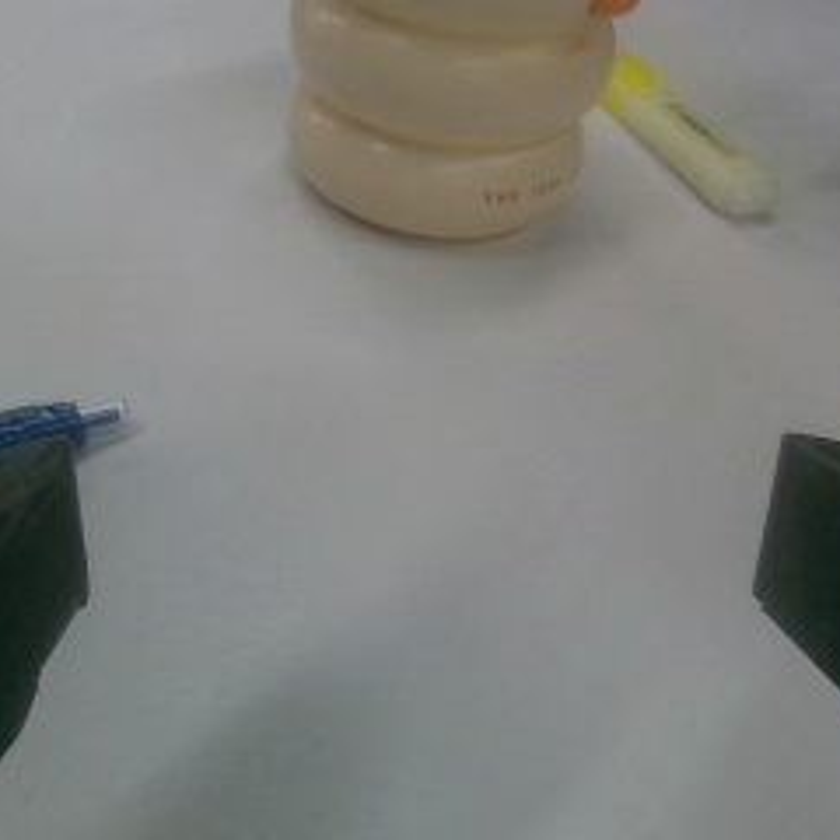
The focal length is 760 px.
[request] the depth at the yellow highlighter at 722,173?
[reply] 279 millimetres
